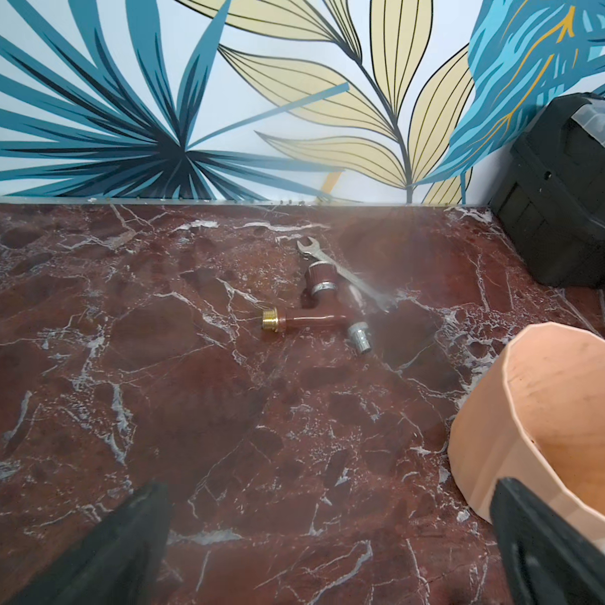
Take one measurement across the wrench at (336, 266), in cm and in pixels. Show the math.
Physical size ~ 14.7 cm
Edge pixels: (298, 239), (392, 306)
Apparent size = sqrt((392 - 298)**2 + (306 - 239)**2) = 115 px
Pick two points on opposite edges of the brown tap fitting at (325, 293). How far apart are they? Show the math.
Physical size ~ 6.8 cm
Edge pixels: (317, 327), (333, 264)
Apparent size = sqrt((333 - 317)**2 + (327 - 264)**2) = 65 px
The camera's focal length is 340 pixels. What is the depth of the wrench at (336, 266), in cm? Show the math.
Distance = focal length * physical size / apparent size = 340 * 14.7 / 115 = 43.5 cm
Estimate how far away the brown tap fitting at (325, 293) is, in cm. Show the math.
Distance = focal length * physical size / apparent size = 340 * 6.8 / 65 = 35.6 cm
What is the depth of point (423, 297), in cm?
43.2
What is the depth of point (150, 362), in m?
0.32
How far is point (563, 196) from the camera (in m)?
0.43
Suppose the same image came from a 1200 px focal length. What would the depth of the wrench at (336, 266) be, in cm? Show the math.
Distance = focal length * physical size / apparent size = 1200 * 14.7 / 115 = 153.4 cm
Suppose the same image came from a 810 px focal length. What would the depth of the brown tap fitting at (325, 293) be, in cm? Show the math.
Distance = focal length * physical size / apparent size = 810 * 6.8 / 65 = 84.7 cm
